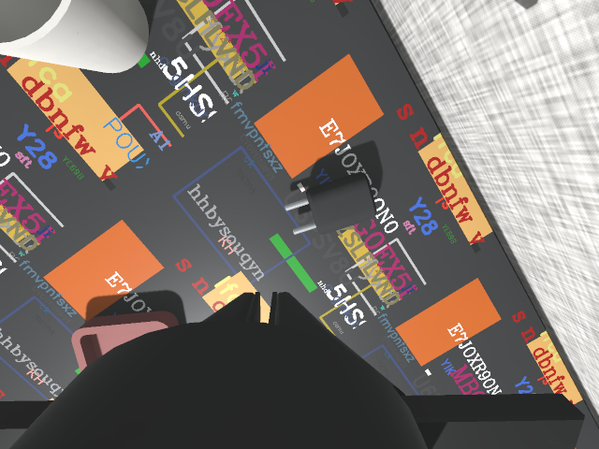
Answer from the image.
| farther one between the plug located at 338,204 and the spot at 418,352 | The spot at 418,352. |
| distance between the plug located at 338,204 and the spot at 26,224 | 234 mm. |
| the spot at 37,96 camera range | 206 mm. |
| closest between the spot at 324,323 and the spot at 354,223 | The spot at 354,223. |
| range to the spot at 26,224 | 227 mm. |
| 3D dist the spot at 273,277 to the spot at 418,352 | 148 mm. |
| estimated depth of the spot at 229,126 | 216 mm. |
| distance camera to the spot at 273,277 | 246 mm. |
